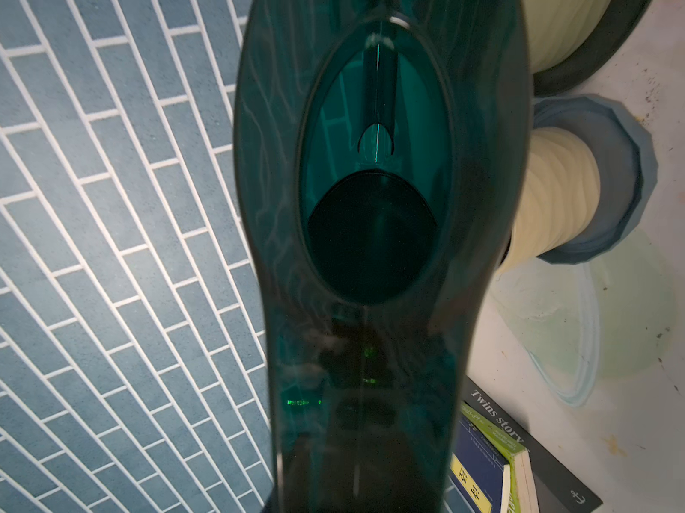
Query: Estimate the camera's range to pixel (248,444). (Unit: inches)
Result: 22.6 inches
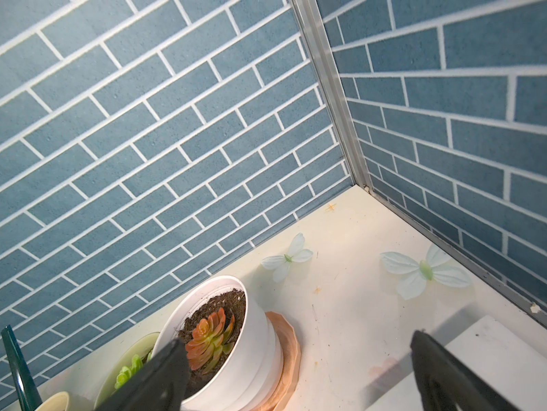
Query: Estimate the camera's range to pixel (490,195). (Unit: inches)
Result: 9.2 inches
